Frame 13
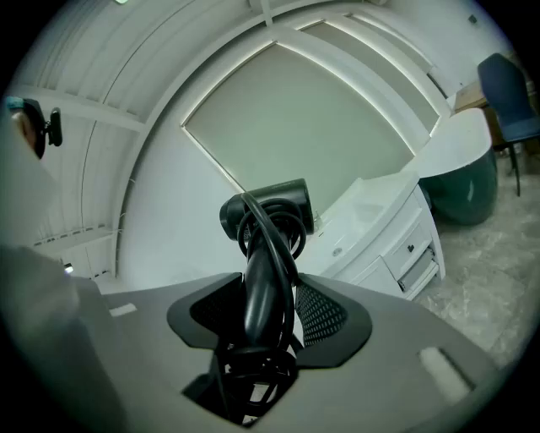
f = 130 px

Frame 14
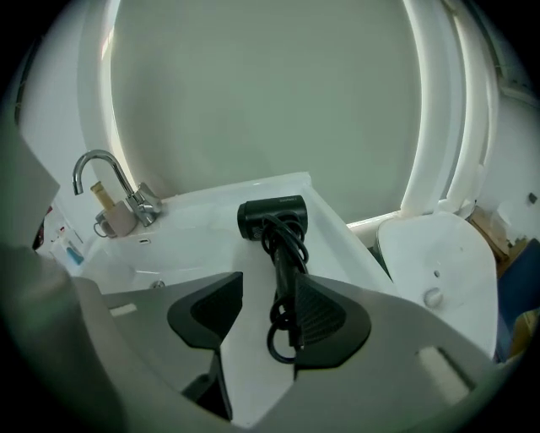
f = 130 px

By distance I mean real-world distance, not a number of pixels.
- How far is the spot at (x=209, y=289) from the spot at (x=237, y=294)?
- The spot at (x=209, y=289) and the spot at (x=237, y=294) are 3.0 cm apart.
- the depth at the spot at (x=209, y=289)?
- The spot at (x=209, y=289) appears at a camera distance of 6.2 cm.
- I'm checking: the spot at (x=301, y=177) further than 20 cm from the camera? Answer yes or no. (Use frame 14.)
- Yes
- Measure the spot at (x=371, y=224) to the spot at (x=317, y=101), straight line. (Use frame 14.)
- The vector from the spot at (x=371, y=224) to the spot at (x=317, y=101) has a length of 67.9 cm.
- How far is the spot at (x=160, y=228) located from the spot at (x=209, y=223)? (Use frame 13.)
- Straight-line distance, the spot at (x=160, y=228) to the spot at (x=209, y=223): 77.8 cm.
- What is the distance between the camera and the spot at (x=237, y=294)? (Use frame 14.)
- The camera is separated from the spot at (x=237, y=294) by 8.4 cm.
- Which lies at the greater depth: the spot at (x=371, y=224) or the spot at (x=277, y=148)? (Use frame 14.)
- When the spot at (x=371, y=224) and the spot at (x=277, y=148) are compared by camera distance, the farther is the spot at (x=371, y=224).
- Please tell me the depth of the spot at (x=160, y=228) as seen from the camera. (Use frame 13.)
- The camera sees the spot at (x=160, y=228) at a depth of 120.7 cm.
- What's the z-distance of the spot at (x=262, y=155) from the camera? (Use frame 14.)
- The spot at (x=262, y=155) has a depth from the camera of 44.0 cm.
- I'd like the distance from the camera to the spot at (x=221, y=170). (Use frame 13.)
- The camera sees the spot at (x=221, y=170) at a depth of 113.1 cm.
